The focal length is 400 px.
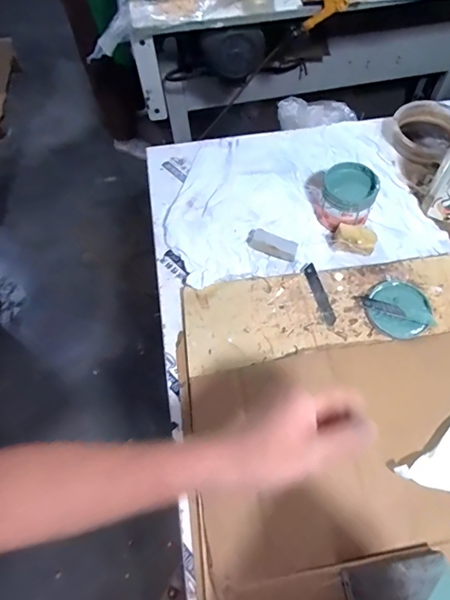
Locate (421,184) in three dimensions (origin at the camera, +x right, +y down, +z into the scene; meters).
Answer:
(0.332, -0.195, 0.661)

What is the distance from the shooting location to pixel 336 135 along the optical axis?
72.2 centimetres

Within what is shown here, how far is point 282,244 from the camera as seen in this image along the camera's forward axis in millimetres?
590

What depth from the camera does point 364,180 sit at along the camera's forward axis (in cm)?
58.4

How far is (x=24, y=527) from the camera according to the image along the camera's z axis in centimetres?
31.0

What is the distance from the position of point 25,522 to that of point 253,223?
1.545 ft

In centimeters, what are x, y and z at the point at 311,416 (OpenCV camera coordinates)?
(6.6, 8.9, 30.2)

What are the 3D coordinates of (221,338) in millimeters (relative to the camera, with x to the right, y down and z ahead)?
(-5, 52, 534)

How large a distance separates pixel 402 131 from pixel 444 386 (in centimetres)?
45.3

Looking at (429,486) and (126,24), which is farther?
(126,24)

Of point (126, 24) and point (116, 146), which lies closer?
point (126, 24)

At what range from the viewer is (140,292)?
153.6 centimetres

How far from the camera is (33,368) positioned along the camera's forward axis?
1543 millimetres

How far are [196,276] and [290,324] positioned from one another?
0.15 m

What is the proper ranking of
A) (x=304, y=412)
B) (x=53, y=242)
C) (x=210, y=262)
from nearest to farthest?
1. (x=304, y=412)
2. (x=210, y=262)
3. (x=53, y=242)

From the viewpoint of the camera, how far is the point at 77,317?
153.7 centimetres

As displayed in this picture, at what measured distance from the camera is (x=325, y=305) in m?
0.55

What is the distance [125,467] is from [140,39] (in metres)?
0.96

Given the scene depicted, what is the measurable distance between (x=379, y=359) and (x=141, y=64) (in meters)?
0.91

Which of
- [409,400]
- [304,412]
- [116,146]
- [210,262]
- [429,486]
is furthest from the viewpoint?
[116,146]

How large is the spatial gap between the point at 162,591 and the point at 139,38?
142.3 cm

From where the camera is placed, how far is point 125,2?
965mm

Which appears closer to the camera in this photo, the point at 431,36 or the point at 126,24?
the point at 126,24
